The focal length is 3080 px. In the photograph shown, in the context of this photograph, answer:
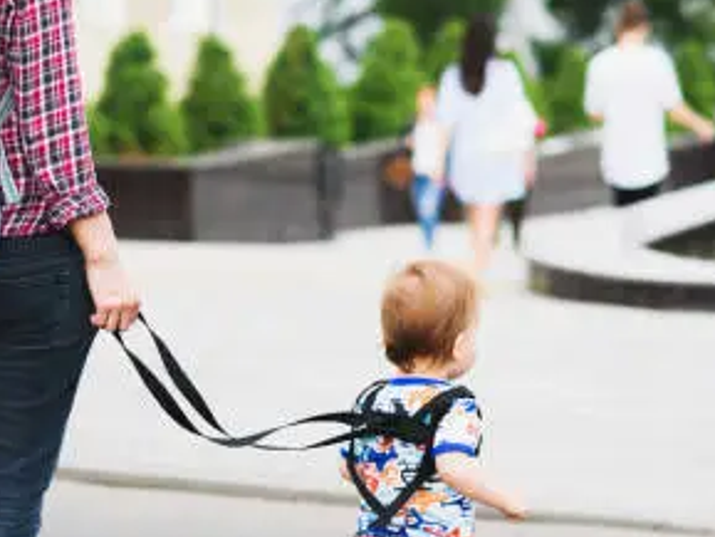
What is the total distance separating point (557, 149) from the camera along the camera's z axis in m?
33.8

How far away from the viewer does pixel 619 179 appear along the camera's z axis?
19.1 meters

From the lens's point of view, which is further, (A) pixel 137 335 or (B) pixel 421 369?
(A) pixel 137 335

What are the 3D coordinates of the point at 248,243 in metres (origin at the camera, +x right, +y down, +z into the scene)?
(-0.91, -0.21, 25.67)

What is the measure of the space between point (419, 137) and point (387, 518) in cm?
1738

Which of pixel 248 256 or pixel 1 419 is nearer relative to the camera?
pixel 1 419

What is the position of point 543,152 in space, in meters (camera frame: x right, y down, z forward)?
(2.01, -1.26, 33.37)

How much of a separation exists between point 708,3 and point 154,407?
218 feet

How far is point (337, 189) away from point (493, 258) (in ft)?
16.5

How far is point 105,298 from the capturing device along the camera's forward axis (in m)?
5.67

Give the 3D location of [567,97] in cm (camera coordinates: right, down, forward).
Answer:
(257, -209, 3778)

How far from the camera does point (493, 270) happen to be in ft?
68.4

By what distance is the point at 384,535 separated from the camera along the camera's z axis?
6.05 m

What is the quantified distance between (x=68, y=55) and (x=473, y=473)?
113cm

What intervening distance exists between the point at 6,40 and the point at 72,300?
500mm

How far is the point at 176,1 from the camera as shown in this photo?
113 ft

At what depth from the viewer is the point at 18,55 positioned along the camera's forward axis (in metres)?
5.57

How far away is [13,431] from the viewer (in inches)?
227

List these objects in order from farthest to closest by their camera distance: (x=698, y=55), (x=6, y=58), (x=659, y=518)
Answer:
(x=698, y=55) > (x=659, y=518) > (x=6, y=58)

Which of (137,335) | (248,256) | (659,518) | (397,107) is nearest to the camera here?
(659,518)

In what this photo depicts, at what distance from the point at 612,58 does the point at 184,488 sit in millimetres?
9483

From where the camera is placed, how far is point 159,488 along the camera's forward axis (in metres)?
10.4

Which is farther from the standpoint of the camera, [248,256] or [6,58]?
[248,256]
